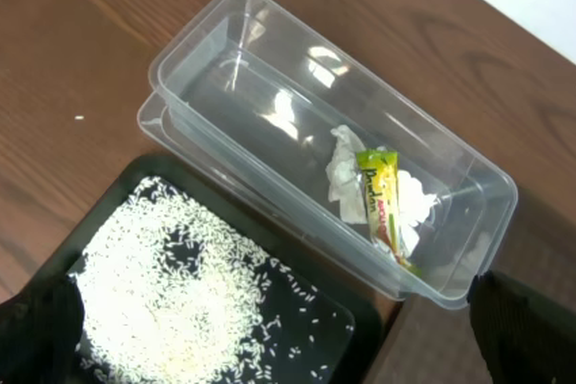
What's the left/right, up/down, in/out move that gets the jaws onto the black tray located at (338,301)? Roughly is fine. right 63 mm, then down 253 mm, then forward 241 mm
